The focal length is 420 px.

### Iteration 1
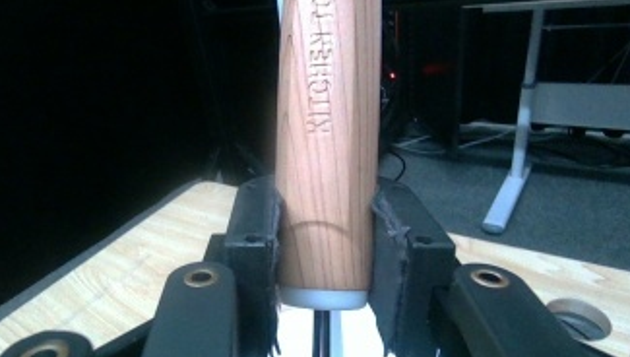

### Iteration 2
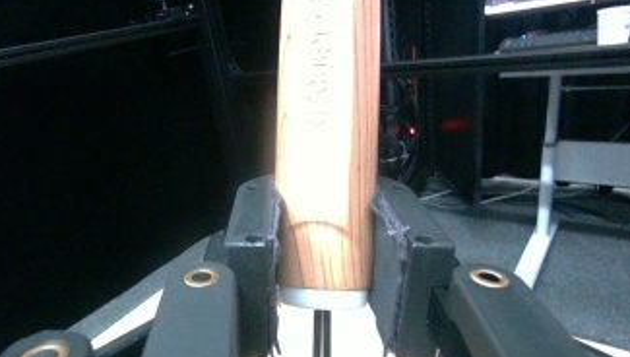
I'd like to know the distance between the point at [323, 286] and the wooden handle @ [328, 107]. 0.039 metres
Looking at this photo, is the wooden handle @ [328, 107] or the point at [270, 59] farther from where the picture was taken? The point at [270, 59]
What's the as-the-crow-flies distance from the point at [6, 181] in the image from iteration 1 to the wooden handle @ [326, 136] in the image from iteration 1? 1.138 metres
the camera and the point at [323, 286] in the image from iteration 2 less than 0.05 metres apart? No
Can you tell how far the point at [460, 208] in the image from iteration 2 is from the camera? 1.899 metres
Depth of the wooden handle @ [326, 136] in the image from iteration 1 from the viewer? 0.093 metres
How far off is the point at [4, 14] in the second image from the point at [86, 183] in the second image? 0.438 metres
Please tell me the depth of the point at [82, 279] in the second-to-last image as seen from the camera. 0.511 metres
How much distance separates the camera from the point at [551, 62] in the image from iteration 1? 1.612 metres
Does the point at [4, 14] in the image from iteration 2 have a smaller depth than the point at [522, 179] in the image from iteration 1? Yes
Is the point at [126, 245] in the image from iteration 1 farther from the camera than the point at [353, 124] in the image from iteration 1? Yes
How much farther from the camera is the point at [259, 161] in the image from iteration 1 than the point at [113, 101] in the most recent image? 0.438 metres
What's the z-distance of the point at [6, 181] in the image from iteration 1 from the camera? 0.951 metres
